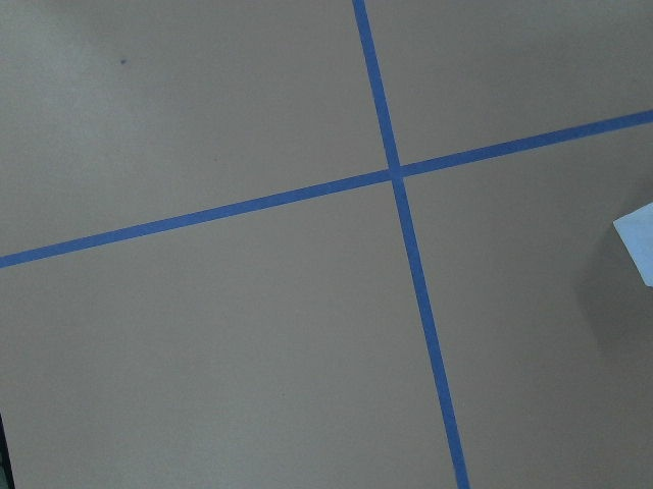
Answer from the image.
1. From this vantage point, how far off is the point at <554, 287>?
39.1 cm
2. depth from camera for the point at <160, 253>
42.2 cm
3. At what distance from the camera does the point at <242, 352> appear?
41.6 cm
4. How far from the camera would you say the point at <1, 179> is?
43.4 cm
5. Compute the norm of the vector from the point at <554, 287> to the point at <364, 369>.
17.2 cm
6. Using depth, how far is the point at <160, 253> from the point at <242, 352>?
11.5 cm
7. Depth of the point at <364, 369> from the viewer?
40.6 cm
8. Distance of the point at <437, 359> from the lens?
40.0 cm
